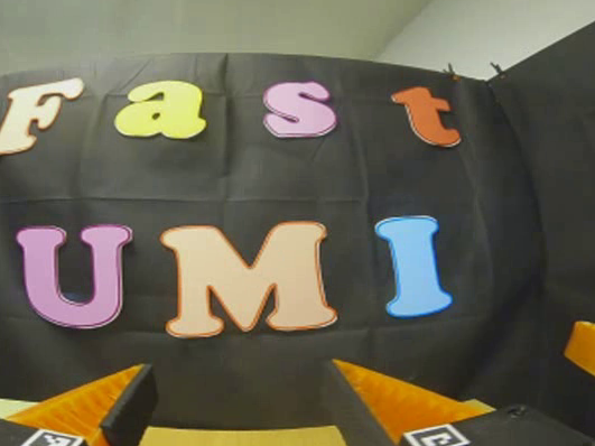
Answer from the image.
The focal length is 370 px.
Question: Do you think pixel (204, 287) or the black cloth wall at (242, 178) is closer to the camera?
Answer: Pixel (204, 287) is the nearer one.

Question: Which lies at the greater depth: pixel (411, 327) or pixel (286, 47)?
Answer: Pixel (286, 47), by depth.

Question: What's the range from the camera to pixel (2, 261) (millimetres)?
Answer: Its depth is about 619 mm.

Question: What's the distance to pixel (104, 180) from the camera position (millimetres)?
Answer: Looks like 725 mm.

